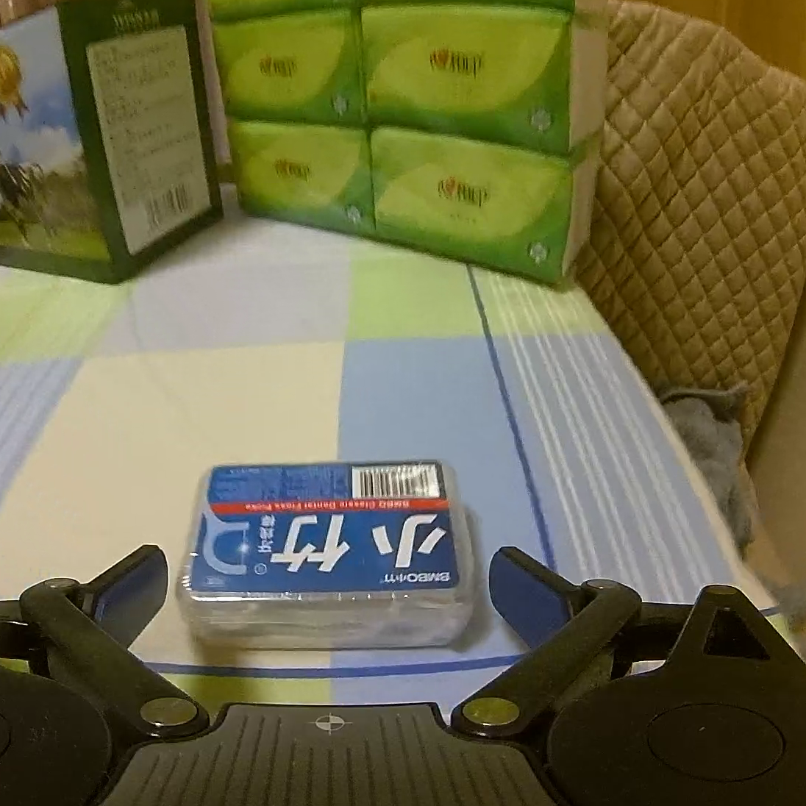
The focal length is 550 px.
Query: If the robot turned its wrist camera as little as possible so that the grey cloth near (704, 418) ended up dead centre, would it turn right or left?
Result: right
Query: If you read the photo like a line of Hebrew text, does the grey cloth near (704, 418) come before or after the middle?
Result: before
